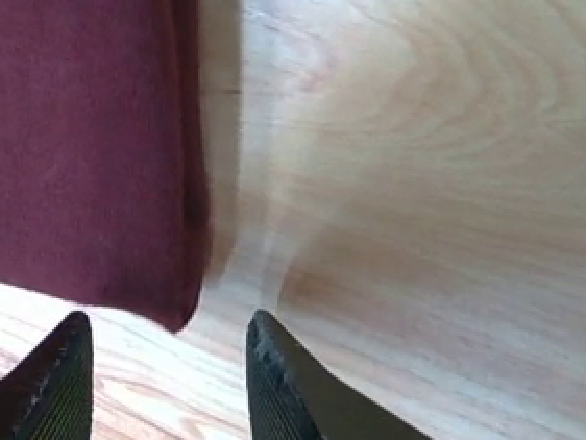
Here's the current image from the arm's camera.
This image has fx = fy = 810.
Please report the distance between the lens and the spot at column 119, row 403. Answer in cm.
18.2 cm

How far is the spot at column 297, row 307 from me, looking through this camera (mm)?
151 mm

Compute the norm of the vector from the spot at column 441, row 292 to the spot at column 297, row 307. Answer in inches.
1.1 in

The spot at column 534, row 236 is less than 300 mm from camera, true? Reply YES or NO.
YES

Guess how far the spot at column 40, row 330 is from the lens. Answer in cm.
18.0 cm

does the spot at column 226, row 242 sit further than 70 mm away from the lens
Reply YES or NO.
YES

